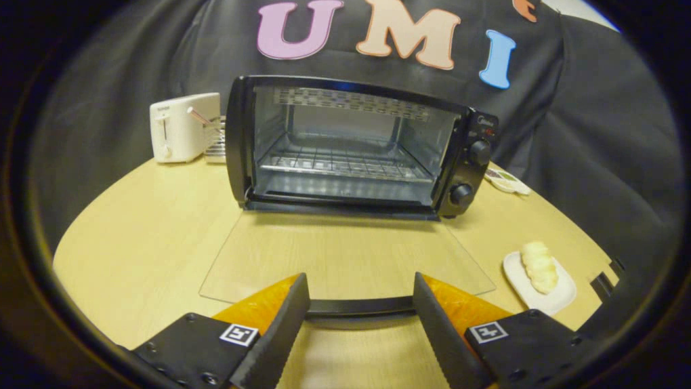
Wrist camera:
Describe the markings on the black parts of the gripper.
Black-and-white square tags
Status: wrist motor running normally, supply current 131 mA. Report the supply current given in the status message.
131 mA
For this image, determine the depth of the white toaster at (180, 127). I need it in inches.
14 inches
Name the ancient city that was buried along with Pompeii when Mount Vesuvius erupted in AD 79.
Herculaneum was also buried by the eruption of Mount Vesuvius.
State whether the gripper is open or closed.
The gripper is open.
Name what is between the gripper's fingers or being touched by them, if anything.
The oven door's black handle
